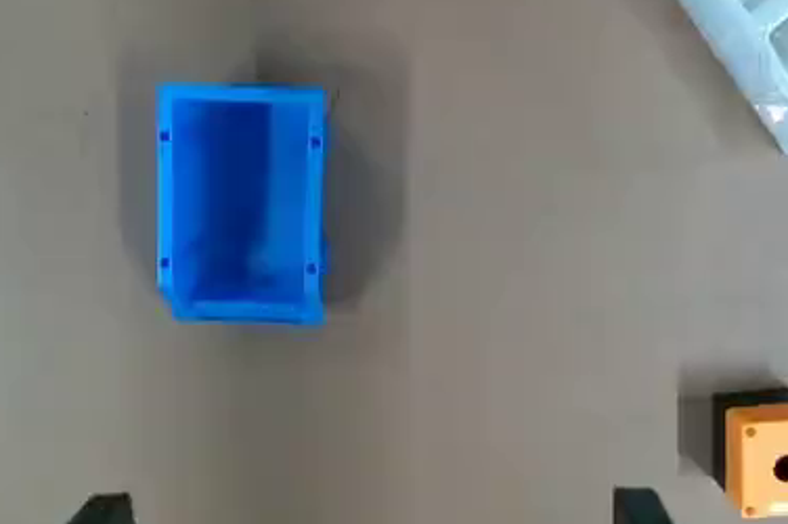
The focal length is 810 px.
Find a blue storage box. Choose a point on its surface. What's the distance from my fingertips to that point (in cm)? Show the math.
Where the fingertips would meet: pixel (381, 495), depth ≈ 15.6 cm
Blue storage box: pixel (239, 149), depth ≈ 62.7 cm
Ahead = object depth - fingertip depth = 62.7 - 15.6 = 47.1 cm
Right of the fingertips ≈ -13.5 cm
Down from the fingertips ≈ -10.2 cm
Straight-line distance = √(ahead² + right² + down²) = √(47.1² + (-13.5)² + (-10.2)²) = 50.0 cm
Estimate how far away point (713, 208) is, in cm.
64.2
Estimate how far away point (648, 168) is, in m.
0.637
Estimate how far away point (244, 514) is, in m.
0.677
